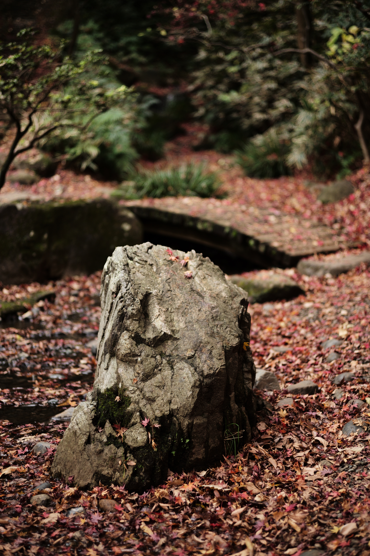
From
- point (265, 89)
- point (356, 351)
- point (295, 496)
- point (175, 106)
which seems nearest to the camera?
point (295, 496)

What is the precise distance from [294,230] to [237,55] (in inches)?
272

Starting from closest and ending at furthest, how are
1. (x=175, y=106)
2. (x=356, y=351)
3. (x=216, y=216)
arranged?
(x=356, y=351) < (x=216, y=216) < (x=175, y=106)

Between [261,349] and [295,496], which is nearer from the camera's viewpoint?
[295,496]

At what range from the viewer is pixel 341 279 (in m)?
6.06

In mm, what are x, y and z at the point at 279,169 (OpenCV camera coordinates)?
(2315, -2656, 10787)

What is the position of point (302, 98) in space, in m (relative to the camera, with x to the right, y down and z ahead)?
(2.69, -4.09, 10.05)

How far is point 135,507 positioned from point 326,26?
9138 mm

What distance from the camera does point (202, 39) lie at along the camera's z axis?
10.8m

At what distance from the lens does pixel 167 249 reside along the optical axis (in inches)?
135

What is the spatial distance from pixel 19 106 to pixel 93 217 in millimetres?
2003

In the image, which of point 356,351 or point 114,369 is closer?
point 114,369

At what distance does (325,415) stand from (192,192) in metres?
6.68

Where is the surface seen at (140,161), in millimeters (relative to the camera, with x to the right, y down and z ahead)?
(-1228, -3243, 12231)

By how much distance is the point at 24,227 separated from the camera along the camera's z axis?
6.86 metres

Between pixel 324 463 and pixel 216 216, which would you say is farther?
pixel 216 216

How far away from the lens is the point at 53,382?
14.2ft

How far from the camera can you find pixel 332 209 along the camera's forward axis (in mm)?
8263

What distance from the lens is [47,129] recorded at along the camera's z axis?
670cm

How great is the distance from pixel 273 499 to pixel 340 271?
4163mm

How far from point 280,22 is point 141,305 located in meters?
9.45

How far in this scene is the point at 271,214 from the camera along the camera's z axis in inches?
325

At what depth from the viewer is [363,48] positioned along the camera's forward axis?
18.7 ft
